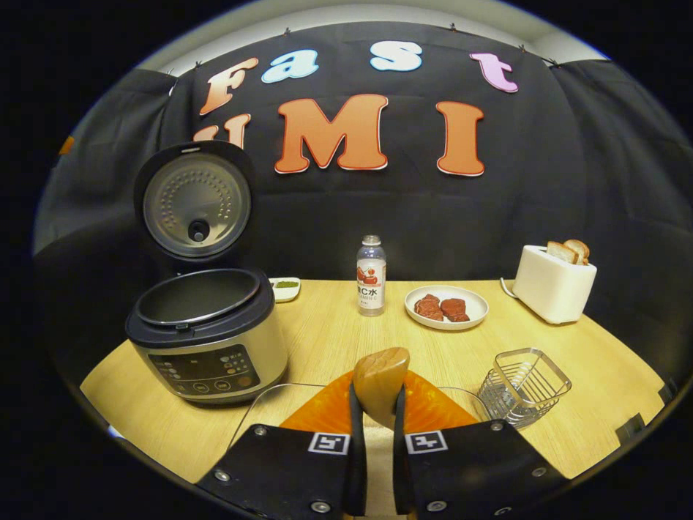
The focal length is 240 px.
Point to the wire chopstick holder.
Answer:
(525, 384)

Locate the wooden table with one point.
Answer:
(598, 378)

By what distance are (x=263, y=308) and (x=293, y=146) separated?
63.2cm

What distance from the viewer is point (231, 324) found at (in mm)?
230

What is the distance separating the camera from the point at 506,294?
21.76 inches

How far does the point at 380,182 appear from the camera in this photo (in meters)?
0.673

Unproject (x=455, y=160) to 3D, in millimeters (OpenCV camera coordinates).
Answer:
(330, -358, 612)

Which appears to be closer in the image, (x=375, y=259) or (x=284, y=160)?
(x=375, y=259)

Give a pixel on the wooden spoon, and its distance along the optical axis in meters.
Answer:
[380, 374], 0.099 meters

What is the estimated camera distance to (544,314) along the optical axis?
1.234ft

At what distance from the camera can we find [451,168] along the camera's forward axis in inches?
24.53

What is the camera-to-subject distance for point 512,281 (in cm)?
63.9

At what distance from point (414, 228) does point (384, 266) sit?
0.269 m

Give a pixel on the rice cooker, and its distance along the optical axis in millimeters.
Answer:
[208, 341], 203 millimeters

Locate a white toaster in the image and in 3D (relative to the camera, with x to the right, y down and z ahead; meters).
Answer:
(554, 284), at (0.448, 0.059, 0.355)

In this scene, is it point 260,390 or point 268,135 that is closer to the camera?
point 260,390

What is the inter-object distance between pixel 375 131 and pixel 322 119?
181 mm

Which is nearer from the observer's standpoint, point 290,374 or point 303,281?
point 290,374

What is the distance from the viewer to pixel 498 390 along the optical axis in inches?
7.65

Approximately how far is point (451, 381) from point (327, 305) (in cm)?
37.3

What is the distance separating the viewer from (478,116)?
54.0 centimetres

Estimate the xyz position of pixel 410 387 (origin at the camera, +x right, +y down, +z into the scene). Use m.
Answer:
(0.032, 0.078, 0.104)

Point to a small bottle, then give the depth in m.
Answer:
[371,272], 0.489 m
